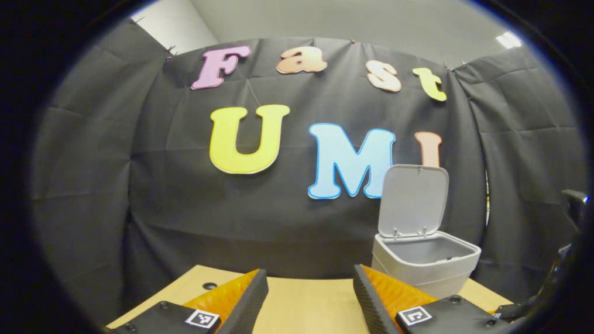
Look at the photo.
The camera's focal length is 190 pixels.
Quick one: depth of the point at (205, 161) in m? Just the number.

0.721

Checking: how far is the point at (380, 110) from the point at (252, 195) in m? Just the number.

0.690

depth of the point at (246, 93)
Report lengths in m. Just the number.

0.777

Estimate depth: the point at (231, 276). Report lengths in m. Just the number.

0.606

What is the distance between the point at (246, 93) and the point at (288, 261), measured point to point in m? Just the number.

0.837

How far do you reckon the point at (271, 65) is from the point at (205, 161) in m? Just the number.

0.609

